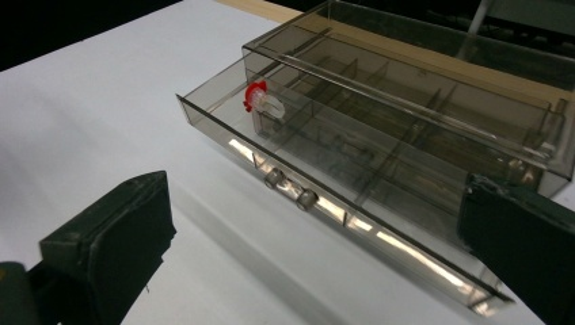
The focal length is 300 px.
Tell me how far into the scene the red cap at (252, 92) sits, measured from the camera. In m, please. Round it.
about 0.23 metres
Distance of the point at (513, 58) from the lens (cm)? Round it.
about 22 centimetres
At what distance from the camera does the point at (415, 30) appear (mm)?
about 263 millimetres
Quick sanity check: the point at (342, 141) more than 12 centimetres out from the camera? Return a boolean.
true
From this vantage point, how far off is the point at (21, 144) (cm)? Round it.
about 33 centimetres
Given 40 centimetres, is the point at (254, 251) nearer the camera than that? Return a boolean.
true
